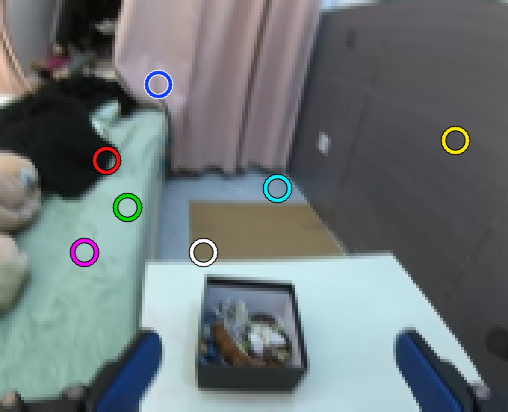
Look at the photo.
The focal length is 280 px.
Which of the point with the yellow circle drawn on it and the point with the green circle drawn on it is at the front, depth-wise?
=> point with the green circle drawn on it
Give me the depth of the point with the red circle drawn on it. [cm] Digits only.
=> 60.9
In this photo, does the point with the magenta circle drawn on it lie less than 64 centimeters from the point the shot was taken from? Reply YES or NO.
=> YES.
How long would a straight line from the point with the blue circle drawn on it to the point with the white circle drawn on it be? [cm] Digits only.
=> 85.8
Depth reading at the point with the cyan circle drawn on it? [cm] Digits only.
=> 168.7
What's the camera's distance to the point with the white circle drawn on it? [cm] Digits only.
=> 108.0
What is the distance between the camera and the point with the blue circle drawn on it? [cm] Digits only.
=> 123.6
